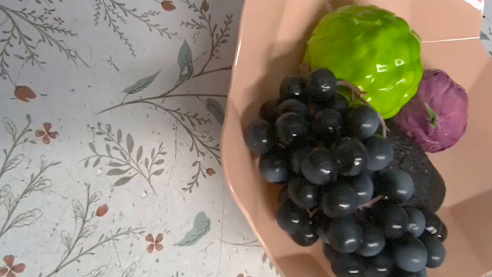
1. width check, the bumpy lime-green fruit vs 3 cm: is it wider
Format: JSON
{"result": true}
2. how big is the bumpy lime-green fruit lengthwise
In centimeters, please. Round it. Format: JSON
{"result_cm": 7}
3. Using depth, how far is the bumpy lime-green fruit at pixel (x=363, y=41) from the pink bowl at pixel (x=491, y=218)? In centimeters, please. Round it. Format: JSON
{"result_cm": 16}
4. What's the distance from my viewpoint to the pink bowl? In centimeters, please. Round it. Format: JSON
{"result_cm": 27}
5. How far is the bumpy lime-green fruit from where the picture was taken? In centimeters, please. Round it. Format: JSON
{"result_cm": 22}
